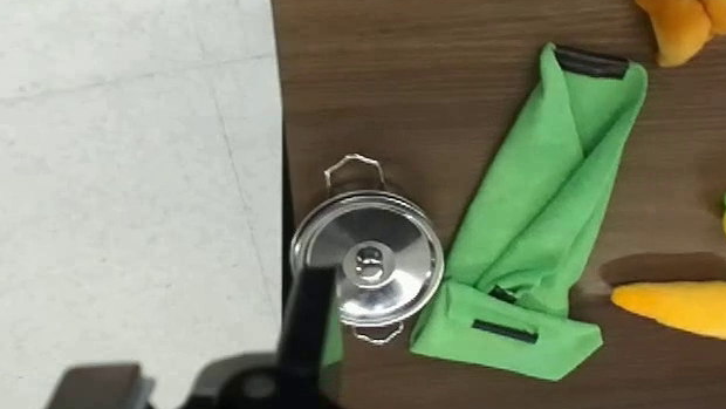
Need depth of the green cloth near (543, 213) from the camera. In centimetres, please.

approximately 58.8 centimetres

Of the carrot plush near (693, 309) and the spot at (267, 135), which is a longer way from the camera?

the spot at (267, 135)

How far from the camera would you say the spot at (465, 209) is? In centimetres, please.

approximately 59.9 centimetres

Quick check: how far is the carrot plush near (693, 309) from the spot at (694, 215)? In centimetres, please.

approximately 7.2 centimetres

Quick one: depth of the spot at (100, 62)? In centimetres, please.

approximately 132.9 centimetres

What depth would a depth sensor at the camera report for the spot at (266, 403)? In centimetres, please.

approximately 11.5 centimetres

Which is the far one, the spot at (694, 215) or the spot at (125, 63)?

the spot at (125, 63)

